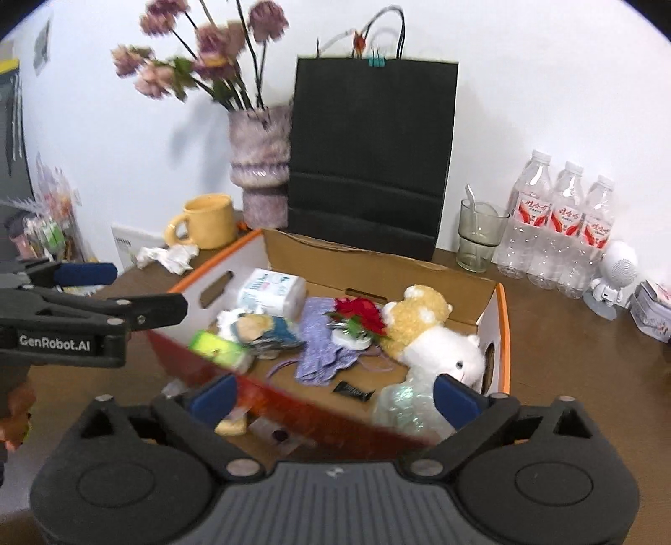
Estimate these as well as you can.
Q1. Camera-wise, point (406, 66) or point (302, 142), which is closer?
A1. point (406, 66)

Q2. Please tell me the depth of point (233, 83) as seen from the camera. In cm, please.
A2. 40.3 centimeters

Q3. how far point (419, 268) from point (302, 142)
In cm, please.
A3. 27.6 centimeters

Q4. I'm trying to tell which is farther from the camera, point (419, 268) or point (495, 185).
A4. point (495, 185)

